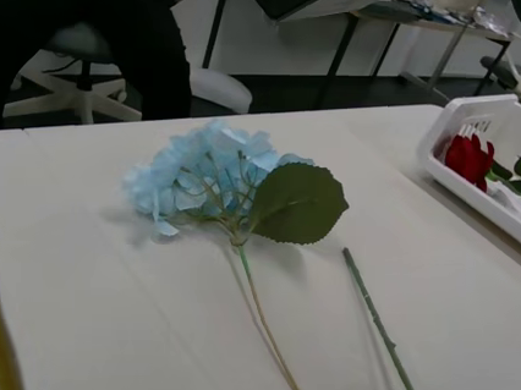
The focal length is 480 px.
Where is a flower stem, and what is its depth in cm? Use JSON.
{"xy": [347, 256], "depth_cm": 51.0}
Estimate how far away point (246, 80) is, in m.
2.731
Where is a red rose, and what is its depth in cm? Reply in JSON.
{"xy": [467, 158], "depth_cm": 68.9}
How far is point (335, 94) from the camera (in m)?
3.075
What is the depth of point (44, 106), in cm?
167.7
